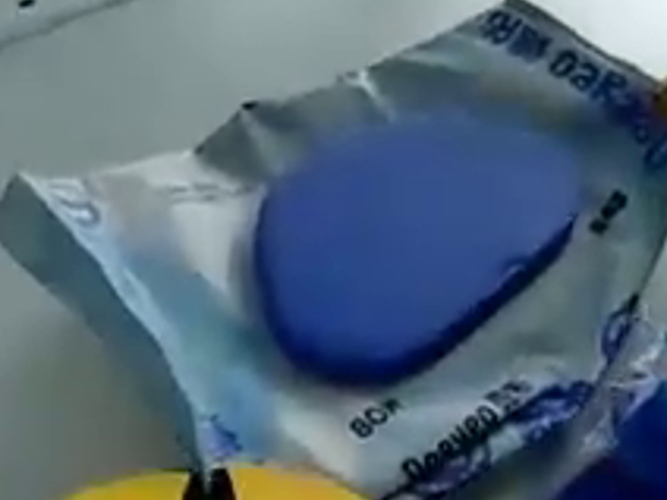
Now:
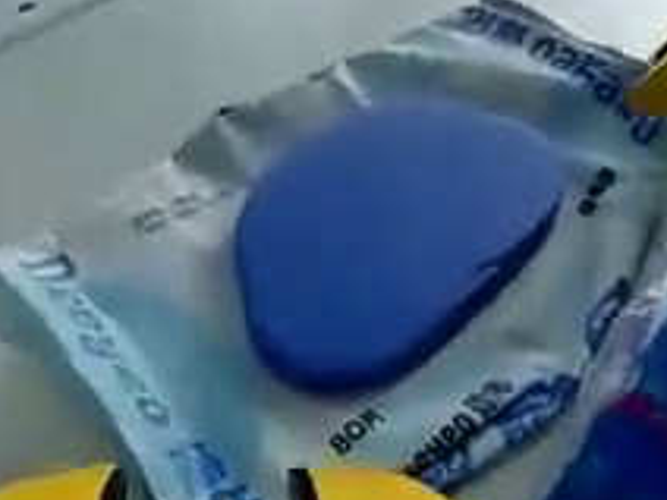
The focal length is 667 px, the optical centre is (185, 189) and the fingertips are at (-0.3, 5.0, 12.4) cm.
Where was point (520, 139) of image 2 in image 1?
[540, 152]
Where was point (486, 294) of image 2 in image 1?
[509, 291]
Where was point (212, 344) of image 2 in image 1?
[230, 325]
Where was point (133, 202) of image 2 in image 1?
[157, 177]
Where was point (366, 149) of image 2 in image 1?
[387, 155]
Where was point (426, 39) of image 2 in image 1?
[449, 46]
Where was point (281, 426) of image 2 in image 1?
[300, 407]
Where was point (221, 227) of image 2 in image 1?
[242, 220]
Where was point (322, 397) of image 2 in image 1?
[341, 383]
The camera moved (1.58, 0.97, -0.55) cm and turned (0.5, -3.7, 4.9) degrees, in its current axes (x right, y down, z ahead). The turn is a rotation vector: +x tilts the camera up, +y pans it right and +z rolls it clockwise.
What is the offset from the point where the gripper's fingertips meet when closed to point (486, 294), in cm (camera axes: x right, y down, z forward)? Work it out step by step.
In image 1: (509, 291)
Lens distortion: too large to triangulate
Depth ≈ 16.0 cm
Right of the camera ≈ 7.8 cm
Down from the camera ≈ 2.7 cm
From the fingertips = (right, down, depth) - fingertips = (7.8, 2.7, 16.0) - (-0.3, 5.0, 12.4) = (8.1, -2.3, 3.6) cm
Between the fingers? no
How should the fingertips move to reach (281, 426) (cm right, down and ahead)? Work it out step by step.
In image 1: (300, 407)
Lens distortion: small
Without the rotation = (300, 407) rotated by (-0.5, 3.7, -4.9) degrees = (364, 404)
Parallax in x = 364 - 281 = 83 px
Pixels from centre = 364 - 185 = 179 px
Depth = (focal length × move right - pixels from centre × move ahead) / parallax = (667 × 1.58 - 179 × (-0.55)) / 83 = (1053.86 - (-98.45)) / 83 = 1152.31 / 83 = 13.9 cm
Right of the camera ≈ 2.1 cm
Down from the camera ≈ 5.2 cm
From the fingertips = (right, down, depth) - fingertips = (2.1, 5.2, 13.9) - (-0.3, 5.0, 12.4) = (2.4, 0.2, 1.5) cm
Between the fingers? maybe
